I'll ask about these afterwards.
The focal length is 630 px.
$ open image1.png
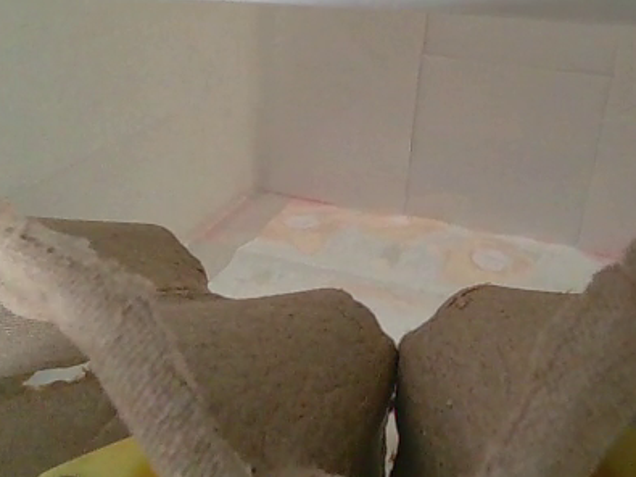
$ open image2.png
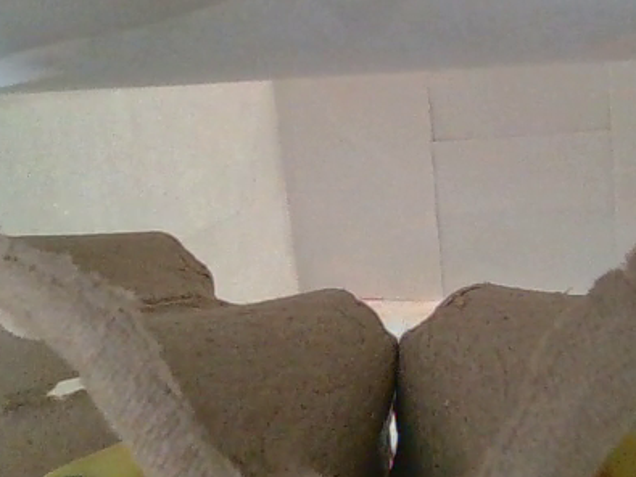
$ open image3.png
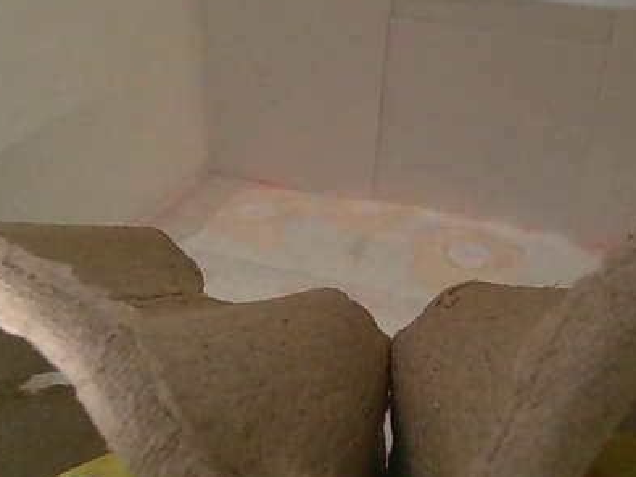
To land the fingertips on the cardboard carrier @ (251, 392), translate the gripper 0.014 metres to the left, 0.019 metres up and 0.017 metres back.
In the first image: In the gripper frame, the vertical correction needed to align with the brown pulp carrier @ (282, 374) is 0.018 metres up.
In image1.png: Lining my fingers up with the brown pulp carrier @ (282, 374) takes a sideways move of 0.011 metres to the left.
